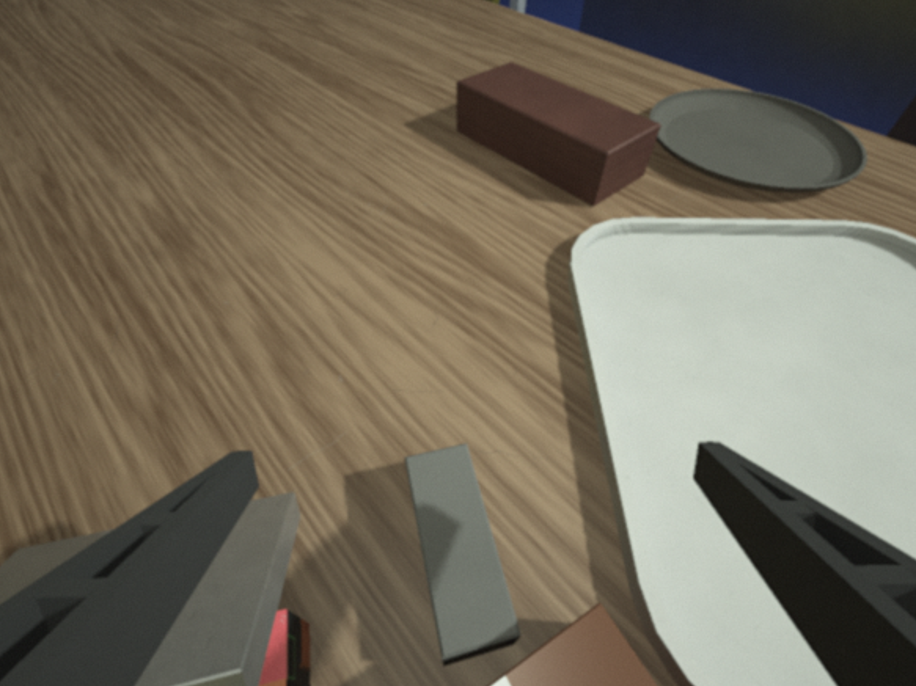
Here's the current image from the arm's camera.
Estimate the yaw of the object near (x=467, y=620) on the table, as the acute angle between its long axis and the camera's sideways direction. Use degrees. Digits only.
76
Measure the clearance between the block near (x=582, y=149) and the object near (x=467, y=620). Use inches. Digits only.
7.9
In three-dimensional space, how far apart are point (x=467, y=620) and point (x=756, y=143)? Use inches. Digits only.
15.4
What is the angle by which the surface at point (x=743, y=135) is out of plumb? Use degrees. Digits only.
90
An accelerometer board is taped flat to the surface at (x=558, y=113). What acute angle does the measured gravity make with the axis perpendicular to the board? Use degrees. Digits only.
0
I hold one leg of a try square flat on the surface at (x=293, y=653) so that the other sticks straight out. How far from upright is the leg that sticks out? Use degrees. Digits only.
89
